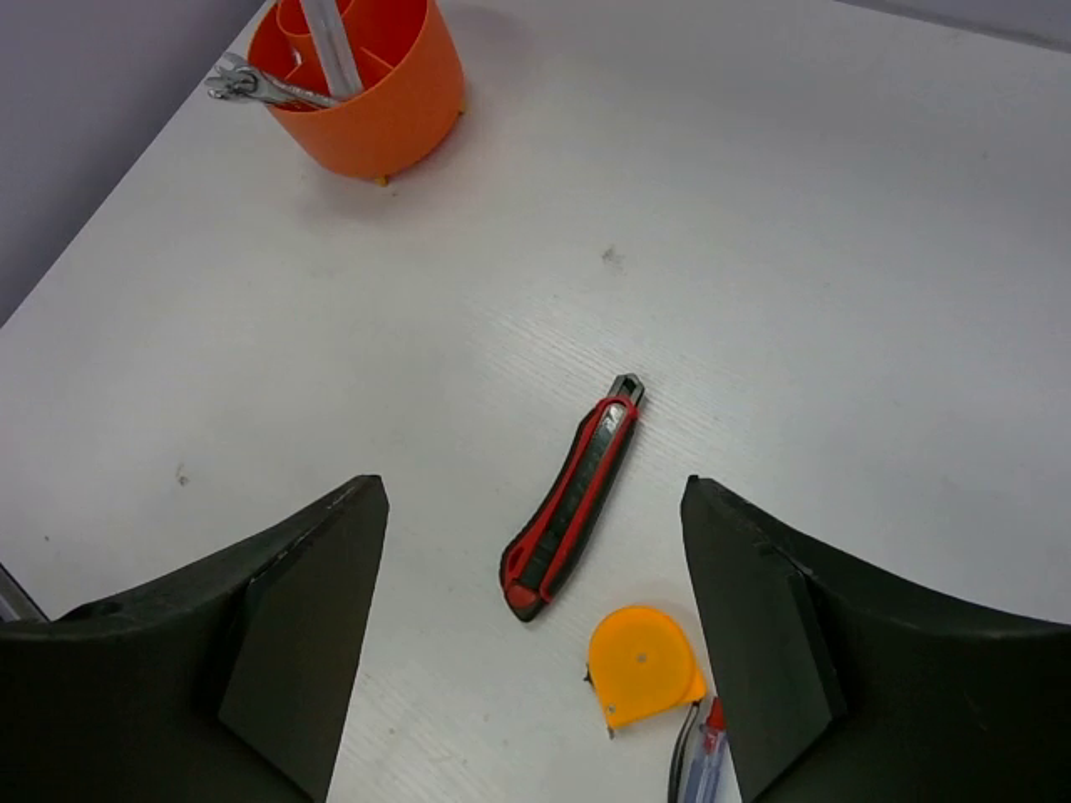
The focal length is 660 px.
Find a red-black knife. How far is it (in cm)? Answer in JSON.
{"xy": [574, 499], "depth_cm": 39.2}
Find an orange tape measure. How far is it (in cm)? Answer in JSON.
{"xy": [645, 664], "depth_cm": 34.7}
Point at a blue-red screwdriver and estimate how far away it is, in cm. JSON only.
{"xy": [703, 762], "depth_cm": 33.3}
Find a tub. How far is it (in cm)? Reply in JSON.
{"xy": [377, 84], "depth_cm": 44.5}
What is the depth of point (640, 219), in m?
0.461
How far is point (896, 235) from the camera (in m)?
0.409
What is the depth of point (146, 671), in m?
0.060
